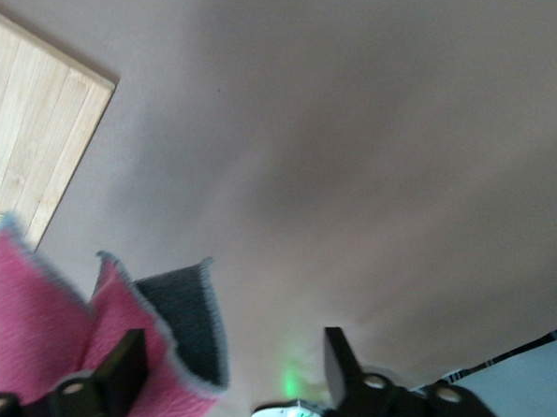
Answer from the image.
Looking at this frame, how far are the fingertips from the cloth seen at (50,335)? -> About 3.6 inches.
